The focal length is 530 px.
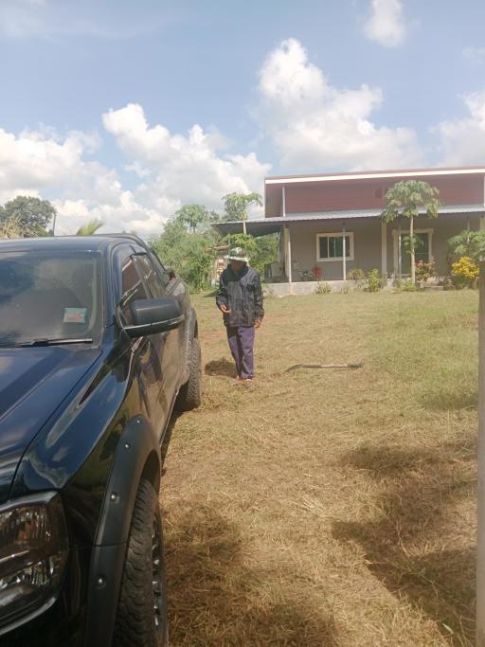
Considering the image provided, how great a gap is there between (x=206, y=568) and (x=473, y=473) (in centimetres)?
205

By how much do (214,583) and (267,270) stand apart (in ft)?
86.1

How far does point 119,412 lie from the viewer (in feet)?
6.76

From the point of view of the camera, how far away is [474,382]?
19.3 feet

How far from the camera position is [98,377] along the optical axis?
6.83 ft

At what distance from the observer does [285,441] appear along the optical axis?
4562 mm

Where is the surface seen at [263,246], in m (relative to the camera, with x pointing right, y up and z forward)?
(1.45, 5.21, 36.25)

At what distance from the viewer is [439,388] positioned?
5680 mm

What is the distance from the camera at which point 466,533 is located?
3012 millimetres

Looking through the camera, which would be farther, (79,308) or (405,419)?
(405,419)

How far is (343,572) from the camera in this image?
270 cm

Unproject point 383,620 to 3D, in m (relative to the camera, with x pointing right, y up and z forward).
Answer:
(0.62, -1.31, 2.35)

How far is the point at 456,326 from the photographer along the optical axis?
9.79m

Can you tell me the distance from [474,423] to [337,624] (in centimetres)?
284

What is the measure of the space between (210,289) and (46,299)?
21.9 m

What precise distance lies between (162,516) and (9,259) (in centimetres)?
181

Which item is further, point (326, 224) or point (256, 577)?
point (326, 224)

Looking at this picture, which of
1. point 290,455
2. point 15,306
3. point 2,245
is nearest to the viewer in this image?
point 15,306

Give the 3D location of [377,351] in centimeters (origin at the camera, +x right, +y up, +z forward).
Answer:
(204, -43, 809)

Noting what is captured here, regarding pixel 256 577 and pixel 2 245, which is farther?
pixel 2 245

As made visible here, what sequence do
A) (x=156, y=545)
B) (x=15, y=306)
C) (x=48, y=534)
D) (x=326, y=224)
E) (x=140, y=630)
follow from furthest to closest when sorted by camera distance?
(x=326, y=224) > (x=15, y=306) > (x=156, y=545) > (x=140, y=630) > (x=48, y=534)

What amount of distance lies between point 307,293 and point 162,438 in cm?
1798

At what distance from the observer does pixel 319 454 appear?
14.0 feet
